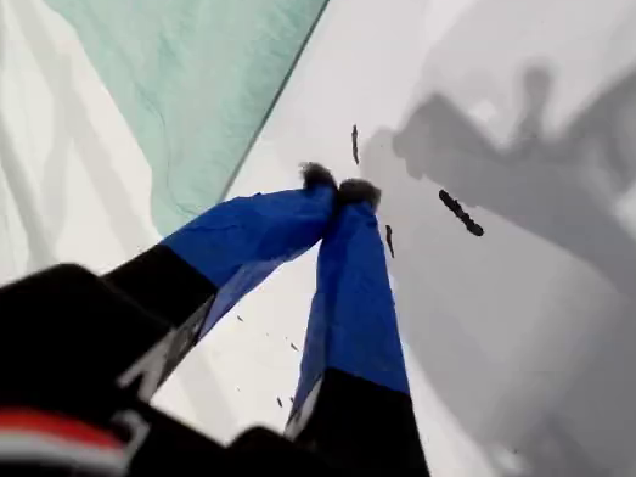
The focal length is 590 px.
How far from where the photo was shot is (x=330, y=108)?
0.203 meters

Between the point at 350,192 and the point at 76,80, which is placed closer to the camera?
the point at 350,192

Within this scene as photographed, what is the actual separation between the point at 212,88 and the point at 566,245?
6.18 inches

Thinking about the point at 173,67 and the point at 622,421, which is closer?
the point at 622,421

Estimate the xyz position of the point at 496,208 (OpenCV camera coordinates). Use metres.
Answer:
(0.049, -0.008, 0.163)

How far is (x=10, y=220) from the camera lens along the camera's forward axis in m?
0.527

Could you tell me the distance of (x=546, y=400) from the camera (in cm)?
16.3

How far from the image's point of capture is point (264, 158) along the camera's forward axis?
236mm

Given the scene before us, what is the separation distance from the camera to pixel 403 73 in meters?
0.178

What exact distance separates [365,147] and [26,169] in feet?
1.171

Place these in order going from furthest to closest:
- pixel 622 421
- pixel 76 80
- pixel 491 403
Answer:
1. pixel 76 80
2. pixel 491 403
3. pixel 622 421

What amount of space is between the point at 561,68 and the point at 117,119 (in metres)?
0.249

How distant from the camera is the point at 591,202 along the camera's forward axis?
143 mm

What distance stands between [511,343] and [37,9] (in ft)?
1.161

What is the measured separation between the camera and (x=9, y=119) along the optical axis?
46.6cm

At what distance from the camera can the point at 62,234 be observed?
432mm

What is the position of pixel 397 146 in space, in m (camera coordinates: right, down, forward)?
(0.024, -0.028, 0.185)

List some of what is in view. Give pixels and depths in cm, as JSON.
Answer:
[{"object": "table", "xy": [527, 365], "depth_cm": 16.5}]
